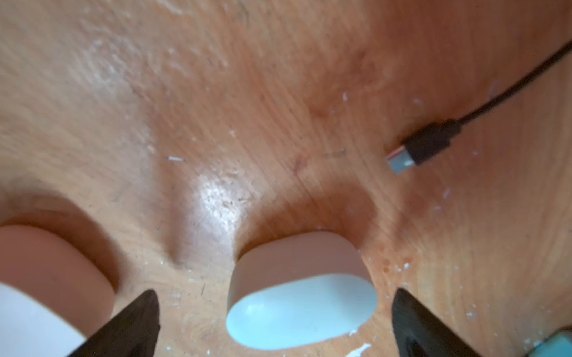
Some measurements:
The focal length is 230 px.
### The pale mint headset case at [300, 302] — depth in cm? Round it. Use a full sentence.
The estimated depth of the pale mint headset case at [300, 302] from the camera is 9 cm.

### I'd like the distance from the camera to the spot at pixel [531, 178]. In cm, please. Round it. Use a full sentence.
The spot at pixel [531, 178] is at a depth of 10 cm.

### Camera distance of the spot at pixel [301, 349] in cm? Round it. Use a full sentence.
The spot at pixel [301, 349] appears at a camera distance of 15 cm.

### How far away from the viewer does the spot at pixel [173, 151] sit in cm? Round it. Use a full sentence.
The distance between the camera and the spot at pixel [173, 151] comes out to 8 cm.

